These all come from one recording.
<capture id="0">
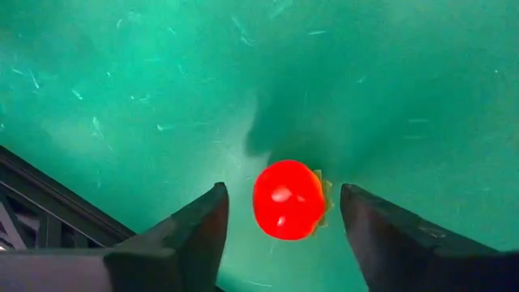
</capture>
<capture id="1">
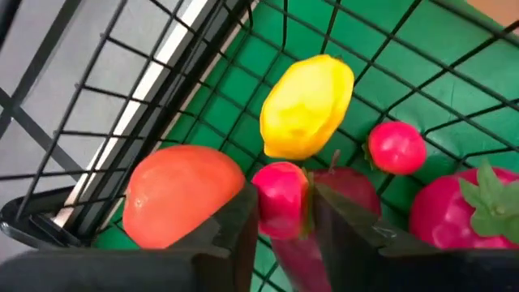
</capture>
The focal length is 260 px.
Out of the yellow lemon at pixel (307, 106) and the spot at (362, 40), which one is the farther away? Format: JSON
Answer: {"result": "spot at (362, 40)"}
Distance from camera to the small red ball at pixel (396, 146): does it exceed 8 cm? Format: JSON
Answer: {"result": true}
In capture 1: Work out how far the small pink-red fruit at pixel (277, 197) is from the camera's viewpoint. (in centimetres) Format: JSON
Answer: {"result_cm": 10.0}
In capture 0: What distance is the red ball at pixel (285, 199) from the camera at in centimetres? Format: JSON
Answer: {"result_cm": 9.4}
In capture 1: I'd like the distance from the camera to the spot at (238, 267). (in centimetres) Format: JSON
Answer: {"result_cm": 6.4}
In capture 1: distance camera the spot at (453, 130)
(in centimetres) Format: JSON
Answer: {"result_cm": 17.0}
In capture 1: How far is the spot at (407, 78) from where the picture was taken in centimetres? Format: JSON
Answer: {"result_cm": 17.4}
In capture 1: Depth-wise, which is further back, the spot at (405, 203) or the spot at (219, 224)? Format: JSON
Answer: {"result": "spot at (405, 203)"}
